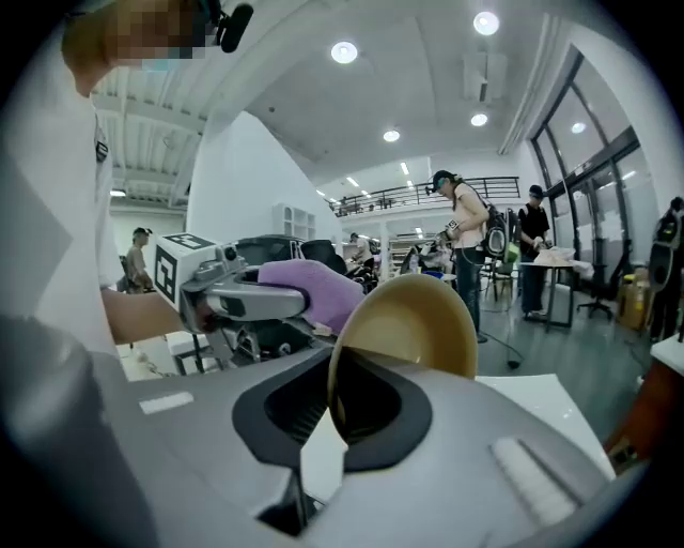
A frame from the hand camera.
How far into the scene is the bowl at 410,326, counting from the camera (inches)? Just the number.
5.2
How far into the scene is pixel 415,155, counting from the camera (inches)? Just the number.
198.9
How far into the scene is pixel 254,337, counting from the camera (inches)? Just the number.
32.3
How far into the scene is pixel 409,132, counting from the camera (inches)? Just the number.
169.6
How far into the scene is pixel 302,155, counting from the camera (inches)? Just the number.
226.1
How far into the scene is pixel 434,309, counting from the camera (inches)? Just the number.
5.0
